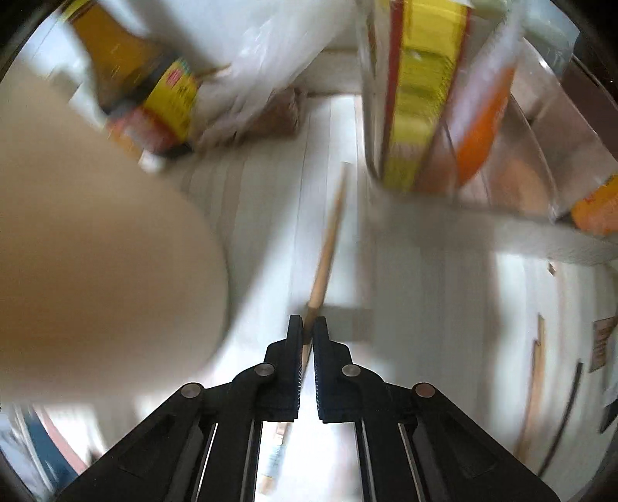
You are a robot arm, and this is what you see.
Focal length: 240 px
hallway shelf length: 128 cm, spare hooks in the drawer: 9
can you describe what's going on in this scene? a black two-fingered gripper is reaching down toward a thin stick on a pale, striped surface. there's a large rounded beige object on the left, a bottle and a plastic bag at the top, and a clear divided container with colourful packets at the upper right. a few more thin strips lie off to the right.
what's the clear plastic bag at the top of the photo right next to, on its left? a dark bottle with a yellow label
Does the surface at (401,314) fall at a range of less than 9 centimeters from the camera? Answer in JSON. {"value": false}
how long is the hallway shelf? 128 cm
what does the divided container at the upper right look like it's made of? it looks like clear, see-through plastic.
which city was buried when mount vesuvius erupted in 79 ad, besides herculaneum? pompeii
